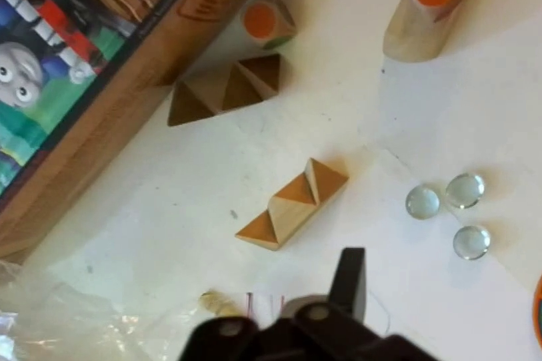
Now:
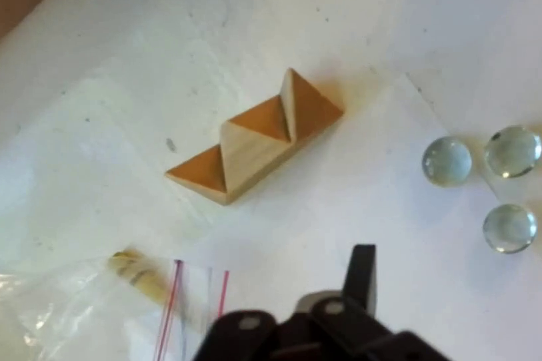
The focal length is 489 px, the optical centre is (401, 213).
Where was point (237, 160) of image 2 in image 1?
[282, 220]
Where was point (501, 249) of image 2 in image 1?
[467, 257]
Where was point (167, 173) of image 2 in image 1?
[236, 235]
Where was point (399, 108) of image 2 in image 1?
[385, 171]
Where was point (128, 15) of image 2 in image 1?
[198, 132]
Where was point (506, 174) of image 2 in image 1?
[462, 206]
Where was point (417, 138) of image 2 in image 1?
[400, 189]
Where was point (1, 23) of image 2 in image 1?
[116, 149]
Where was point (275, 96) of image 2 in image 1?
[301, 173]
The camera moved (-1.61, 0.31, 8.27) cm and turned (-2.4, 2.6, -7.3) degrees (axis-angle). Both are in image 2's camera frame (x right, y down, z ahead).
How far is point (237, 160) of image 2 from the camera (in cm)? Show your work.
Same point in image 1: (282, 220)
Lens distortion: small
Without the rotation = (282, 220) rotated by (2.4, -2.6, 7.3) degrees = (260, 183)
Shift in x = 260 − 237 = 23 px
Pixels from centre = 260 − 401 = -141 px
Depth = (focal length × move right − pixels from centre × move ahead) ÷ shift = (489 × (-1.61) − (-141) × 8.27) ÷ 23 = (-787.29 − (-1166.07)) ÷ 23 = 378.78 ÷ 23 = 16.5 cm
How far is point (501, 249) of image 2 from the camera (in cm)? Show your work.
Same point in image 1: (467, 257)
Lens distortion: small
Without the rotation = (467, 257) rotated by (2.4, -2.6, 7.3) degrees = (440, 243)
Shift in x = 440 − 501 = -61 px
Pixels from centre = 440 − 401 = 39 px
Depth = (focal length × move right − pixels from centre × move ahead) ÷ shift = (489 × (-1.61) − 39 × 8.27) ÷ (-61) = (-787.29 − 322.53) ÷ (-61) = -1109.82 ÷ (-61) = 18.2 cm
